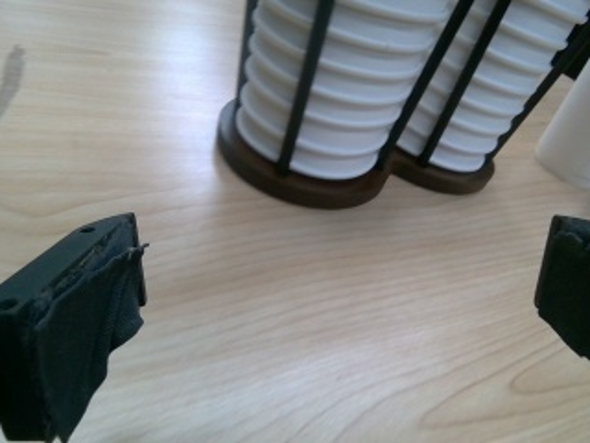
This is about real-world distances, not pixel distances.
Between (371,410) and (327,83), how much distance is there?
0.13 m

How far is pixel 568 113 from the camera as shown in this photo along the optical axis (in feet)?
1.04

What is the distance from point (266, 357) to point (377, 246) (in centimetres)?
8.8

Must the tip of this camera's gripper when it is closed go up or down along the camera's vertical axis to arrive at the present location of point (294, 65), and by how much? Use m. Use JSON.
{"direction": "up", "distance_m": 0.071}

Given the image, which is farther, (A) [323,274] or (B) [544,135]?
(B) [544,135]

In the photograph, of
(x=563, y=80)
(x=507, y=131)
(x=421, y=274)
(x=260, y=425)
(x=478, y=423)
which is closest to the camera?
(x=260, y=425)

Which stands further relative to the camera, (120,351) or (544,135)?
(544,135)

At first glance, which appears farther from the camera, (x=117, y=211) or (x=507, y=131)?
(x=507, y=131)

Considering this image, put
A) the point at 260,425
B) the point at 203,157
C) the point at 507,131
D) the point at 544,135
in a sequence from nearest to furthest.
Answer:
the point at 260,425, the point at 203,157, the point at 507,131, the point at 544,135

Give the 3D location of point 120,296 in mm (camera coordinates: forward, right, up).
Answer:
(80, -35, -15)

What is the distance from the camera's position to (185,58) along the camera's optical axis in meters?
0.31

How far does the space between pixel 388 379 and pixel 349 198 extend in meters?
0.10

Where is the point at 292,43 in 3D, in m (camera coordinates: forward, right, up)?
(0.172, -0.001, 0.077)

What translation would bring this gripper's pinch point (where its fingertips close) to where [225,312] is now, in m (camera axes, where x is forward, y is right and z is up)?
(0.042, -0.037, -0.033)

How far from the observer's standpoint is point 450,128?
0.24m

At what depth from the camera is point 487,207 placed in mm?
265

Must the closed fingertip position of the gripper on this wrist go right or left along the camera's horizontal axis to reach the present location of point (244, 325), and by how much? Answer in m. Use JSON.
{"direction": "left", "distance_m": 0.030}

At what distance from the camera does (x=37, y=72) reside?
239mm

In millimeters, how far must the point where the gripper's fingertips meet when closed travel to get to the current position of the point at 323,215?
101

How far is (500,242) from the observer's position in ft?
0.78

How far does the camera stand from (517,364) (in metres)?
0.17

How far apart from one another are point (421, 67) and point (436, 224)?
9.0 centimetres

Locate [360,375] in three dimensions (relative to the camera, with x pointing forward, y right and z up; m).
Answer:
(0.149, 0.025, -0.058)

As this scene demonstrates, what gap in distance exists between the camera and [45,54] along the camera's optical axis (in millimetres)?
258

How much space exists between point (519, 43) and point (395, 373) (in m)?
0.18

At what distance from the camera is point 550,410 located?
0.524 feet
